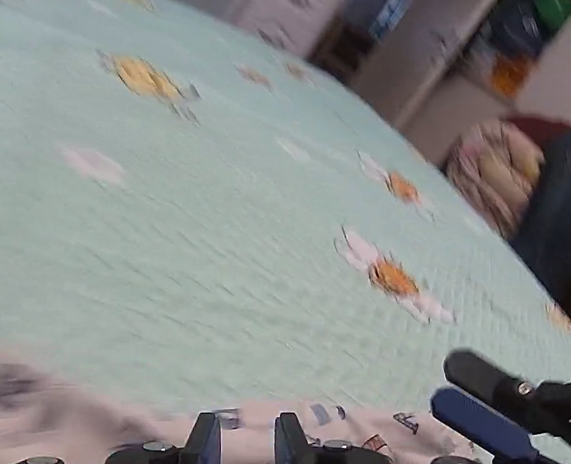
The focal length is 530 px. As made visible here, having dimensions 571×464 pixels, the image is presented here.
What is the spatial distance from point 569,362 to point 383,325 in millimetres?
436

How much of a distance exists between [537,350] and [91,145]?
0.57 metres

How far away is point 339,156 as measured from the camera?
30.47 inches

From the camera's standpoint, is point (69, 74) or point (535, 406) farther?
point (69, 74)

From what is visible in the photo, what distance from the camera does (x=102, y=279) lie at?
0.851 ft

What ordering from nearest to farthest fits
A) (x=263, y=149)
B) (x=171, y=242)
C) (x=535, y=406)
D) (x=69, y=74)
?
1. (x=535, y=406)
2. (x=171, y=242)
3. (x=69, y=74)
4. (x=263, y=149)

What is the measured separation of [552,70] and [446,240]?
204.9 cm

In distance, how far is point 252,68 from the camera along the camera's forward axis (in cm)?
97.7

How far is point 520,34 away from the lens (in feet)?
8.02

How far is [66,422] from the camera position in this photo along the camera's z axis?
6.23 inches

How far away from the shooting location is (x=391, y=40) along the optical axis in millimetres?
2962

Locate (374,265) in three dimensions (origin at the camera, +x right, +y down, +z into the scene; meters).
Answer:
(0.085, 0.031, 0.500)

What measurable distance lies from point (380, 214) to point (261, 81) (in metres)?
0.39

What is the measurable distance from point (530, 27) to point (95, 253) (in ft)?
9.14

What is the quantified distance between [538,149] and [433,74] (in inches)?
40.42

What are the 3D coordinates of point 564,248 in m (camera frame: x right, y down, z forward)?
(0.687, 0.022, 1.169)

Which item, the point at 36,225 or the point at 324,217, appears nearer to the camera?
the point at 36,225

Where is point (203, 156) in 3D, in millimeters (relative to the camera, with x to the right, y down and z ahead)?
(-74, -70, 477)

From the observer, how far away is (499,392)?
19.5cm

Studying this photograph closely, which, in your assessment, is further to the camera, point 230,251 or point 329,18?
point 329,18

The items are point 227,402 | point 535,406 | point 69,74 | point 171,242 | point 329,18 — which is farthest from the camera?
point 329,18

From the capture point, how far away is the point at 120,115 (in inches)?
17.75

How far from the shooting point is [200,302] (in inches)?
11.48
